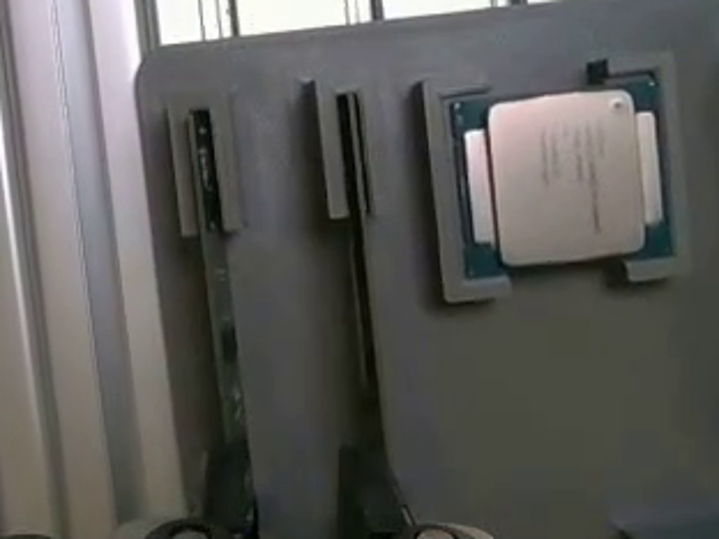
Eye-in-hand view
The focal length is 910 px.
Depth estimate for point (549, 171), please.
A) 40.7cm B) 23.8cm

B)

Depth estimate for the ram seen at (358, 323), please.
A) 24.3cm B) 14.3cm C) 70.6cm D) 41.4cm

A)

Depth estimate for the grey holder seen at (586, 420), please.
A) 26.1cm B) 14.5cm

A)

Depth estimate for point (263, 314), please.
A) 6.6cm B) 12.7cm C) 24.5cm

C)

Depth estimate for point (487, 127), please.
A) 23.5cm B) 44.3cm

A)

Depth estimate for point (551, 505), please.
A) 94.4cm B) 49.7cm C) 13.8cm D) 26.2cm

D)

